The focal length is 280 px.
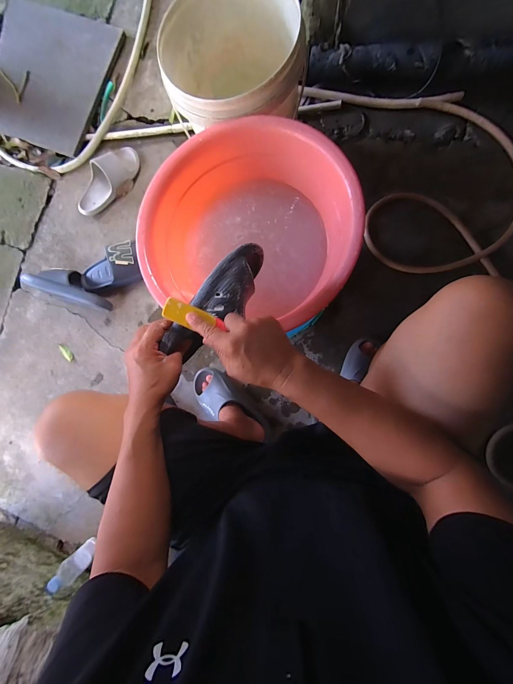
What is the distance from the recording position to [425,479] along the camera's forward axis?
1.018 ft

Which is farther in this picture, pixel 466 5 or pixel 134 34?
pixel 134 34

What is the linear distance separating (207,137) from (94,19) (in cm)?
97.0

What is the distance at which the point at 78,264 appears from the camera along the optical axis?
3.271 feet

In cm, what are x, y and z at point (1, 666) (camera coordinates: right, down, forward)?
(-47.4, 60.2, 51.4)

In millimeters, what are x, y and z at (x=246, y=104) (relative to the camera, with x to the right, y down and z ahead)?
(-20, -475, 555)

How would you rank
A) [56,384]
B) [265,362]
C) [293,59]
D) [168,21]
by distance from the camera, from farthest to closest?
[56,384] > [168,21] > [293,59] > [265,362]

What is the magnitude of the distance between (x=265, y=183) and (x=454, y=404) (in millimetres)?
594

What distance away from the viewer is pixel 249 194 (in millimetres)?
662

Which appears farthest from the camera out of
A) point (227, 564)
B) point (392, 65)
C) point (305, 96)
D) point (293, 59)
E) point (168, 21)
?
point (305, 96)

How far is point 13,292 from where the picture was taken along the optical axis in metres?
0.998

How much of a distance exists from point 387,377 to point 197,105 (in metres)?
0.653

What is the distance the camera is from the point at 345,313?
2.685 feet

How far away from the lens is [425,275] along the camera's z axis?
776 mm

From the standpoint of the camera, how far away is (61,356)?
0.961m

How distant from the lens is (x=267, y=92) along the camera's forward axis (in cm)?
54.7

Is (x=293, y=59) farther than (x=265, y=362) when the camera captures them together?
Yes

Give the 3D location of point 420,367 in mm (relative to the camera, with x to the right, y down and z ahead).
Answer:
(229, 36, 388)

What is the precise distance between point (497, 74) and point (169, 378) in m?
1.079

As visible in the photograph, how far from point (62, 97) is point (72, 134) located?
126mm

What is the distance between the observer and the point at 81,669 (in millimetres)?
236

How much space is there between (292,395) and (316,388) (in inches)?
1.35

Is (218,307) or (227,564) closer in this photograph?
(227,564)
